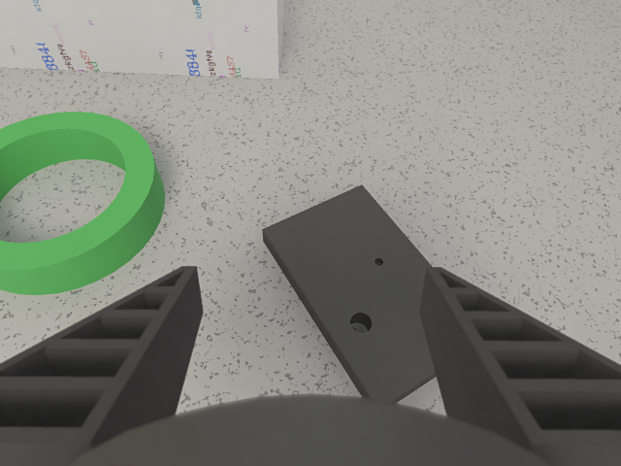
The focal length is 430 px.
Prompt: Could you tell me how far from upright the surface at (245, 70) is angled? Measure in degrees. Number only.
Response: 0

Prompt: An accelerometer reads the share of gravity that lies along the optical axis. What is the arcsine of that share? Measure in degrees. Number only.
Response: 55

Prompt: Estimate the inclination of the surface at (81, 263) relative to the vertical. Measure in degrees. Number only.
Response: 0

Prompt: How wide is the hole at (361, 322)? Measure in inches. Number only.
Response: 0.4

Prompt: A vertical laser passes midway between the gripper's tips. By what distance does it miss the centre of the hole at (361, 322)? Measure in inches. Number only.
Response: 1.4

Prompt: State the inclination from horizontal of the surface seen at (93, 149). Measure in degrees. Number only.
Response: 90

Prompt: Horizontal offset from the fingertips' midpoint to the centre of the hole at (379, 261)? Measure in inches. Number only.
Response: 2.6

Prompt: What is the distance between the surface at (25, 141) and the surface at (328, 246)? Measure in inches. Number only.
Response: 6.9

